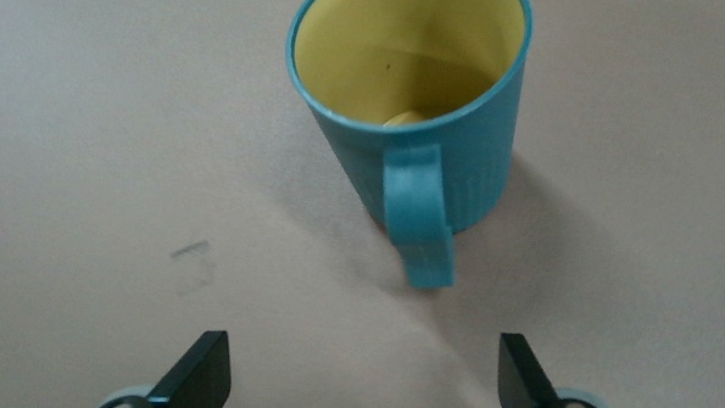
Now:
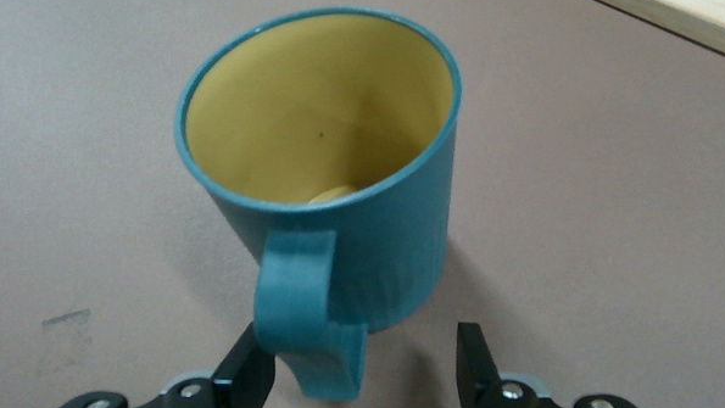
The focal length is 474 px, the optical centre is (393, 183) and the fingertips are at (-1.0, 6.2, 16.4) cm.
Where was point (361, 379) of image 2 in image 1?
[452, 271]
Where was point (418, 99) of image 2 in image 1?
[482, 23]
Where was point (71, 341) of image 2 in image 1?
[198, 267]
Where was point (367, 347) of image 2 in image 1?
[453, 245]
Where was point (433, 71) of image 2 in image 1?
out of view
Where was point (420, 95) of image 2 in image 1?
[485, 19]
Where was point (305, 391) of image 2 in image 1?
[411, 281]
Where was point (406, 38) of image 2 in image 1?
out of view
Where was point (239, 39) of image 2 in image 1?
out of view
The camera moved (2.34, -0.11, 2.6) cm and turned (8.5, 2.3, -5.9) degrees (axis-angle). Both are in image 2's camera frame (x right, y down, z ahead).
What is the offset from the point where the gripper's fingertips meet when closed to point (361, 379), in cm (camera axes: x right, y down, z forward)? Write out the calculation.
Match in image 1: (452, 271)
Lens distortion: small
Without the rotation = (452, 271) rotated by (-8.5, -2.3, 5.9) degrees = (421, 351)
Parallax in x = 421 - 361 = 60 px
Pixels from centre = 421 - 393 = 28 px
Depth = (focal length · move right - pixels from centre · move ahead) / parallax = (474 · 2.34 - 28 · 2.6) / 60 = (1109.16 - 72.8) / 60 = 1036.36 / 60 = 17.3 cm
Right of the camera = (x - centre x) · depth / focal length = (361 - 393) · 17.3 / 474 = -1.2 cm
Down from the camera = (y - centre y) · depth / focal length = (379 - 183) · 17.3 / 474 = 7.2 cm
From the fingertips = (right, down, depth) - fingertips = (-1.2, 7.2, 17.3) - (-1.0, 6.2, 16.4) = (-0.2, 1.0, 0.9) cm
Would closing now pinch that exact spot? maybe
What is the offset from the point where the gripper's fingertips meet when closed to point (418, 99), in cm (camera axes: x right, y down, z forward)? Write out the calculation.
Match in image 1: (482, 23)
Lens distortion: small
Without the rotation = (482, 23) rotated by (-8.5, -2.3, 5.9) degrees = (471, 107)
Parallax in x = 471 - 418 = 53 px
Pixels from centre = 471 - 393 = 78 px
Depth = (focal length · move right - pixels from centre · move ahead) / parallax = (474 · 2.34 - 78 · 2.6) / 53 = (1109.16 - 202.8) / 53 = 906.36 / 53 = 17.1 cm
Right of the camera = (x - centre x) · depth / focal length = (418 - 393) · 17.1 / 474 = 0.9 cm
Down from the camera = (y - centre y) · depth / focal length = (99 - 183) · 17.1 / 474 = -3.0 cm
From the fingertips = (right, down, depth) - fingertips = (0.9, -3.0, 17.1) - (-1.0, 6.2, 16.4) = (1.9, -9.2, 0.7) cm
Would closing now pinch that exact spot? no
